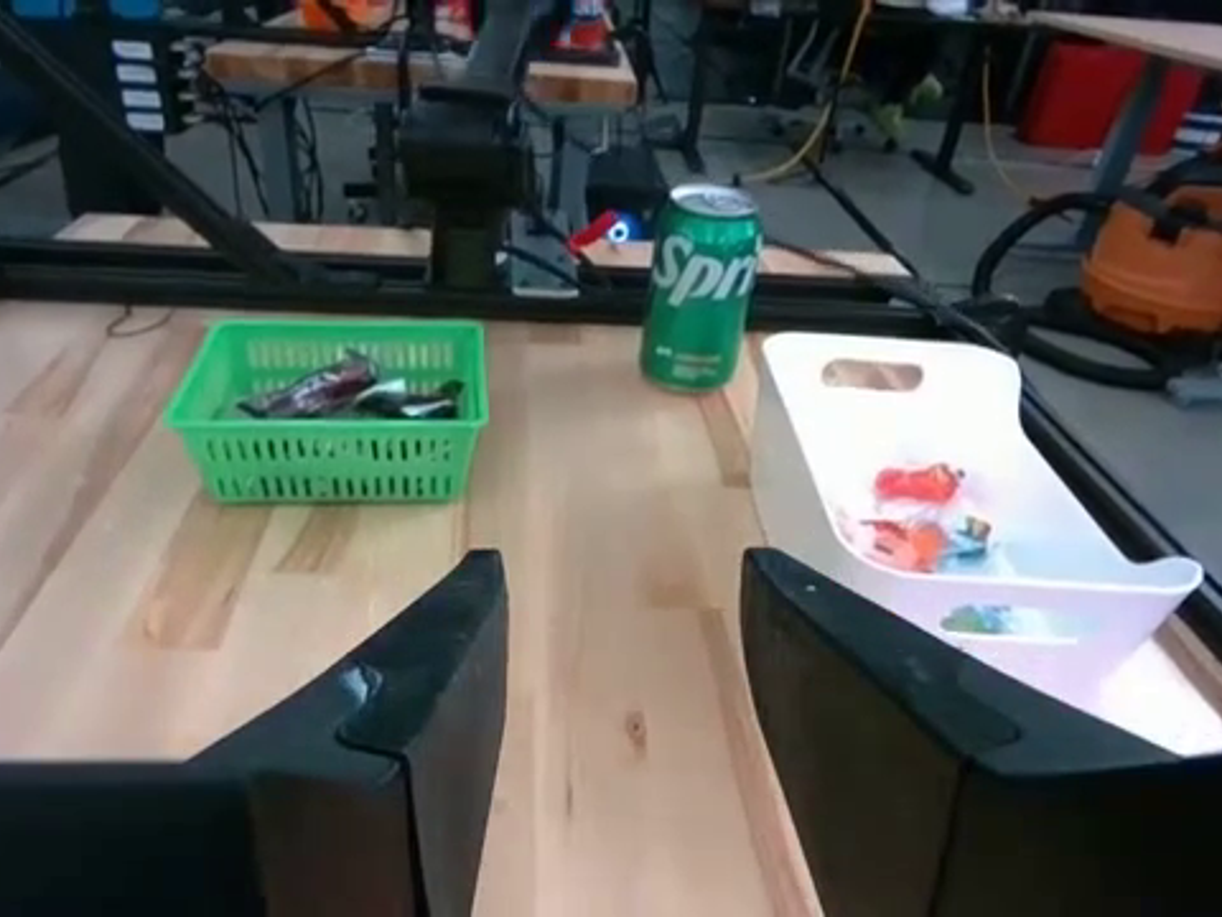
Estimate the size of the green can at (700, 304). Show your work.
Real span ≈ 12.7 cm
Edges: (690, 390), (715, 185)
Span in pixels = sqrt((715 - 690)^2 + (390 - 185)^2) = 207 px
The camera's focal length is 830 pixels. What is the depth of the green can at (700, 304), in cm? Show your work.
Depth = focal length * real span / span in pixels = 830 * 12.7 / 207 = 50.9 cm
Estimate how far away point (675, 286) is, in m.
0.506
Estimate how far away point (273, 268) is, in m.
0.594
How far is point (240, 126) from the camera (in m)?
1.599
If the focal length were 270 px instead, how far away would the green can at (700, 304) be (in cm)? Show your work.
Depth = focal length * real span / span in pixels = 270 * 12.7 / 207 = 16.6 cm
